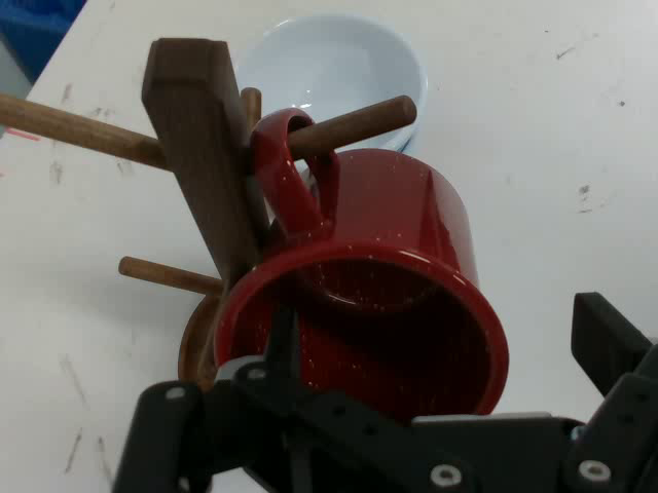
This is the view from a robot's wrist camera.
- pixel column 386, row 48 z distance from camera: 45.5 cm.
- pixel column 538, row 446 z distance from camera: 10.5 cm.
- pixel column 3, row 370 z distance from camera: 44.0 cm.
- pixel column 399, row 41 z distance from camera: 44.7 cm.
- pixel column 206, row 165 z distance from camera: 21.2 cm.
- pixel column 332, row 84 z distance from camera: 48.4 cm.
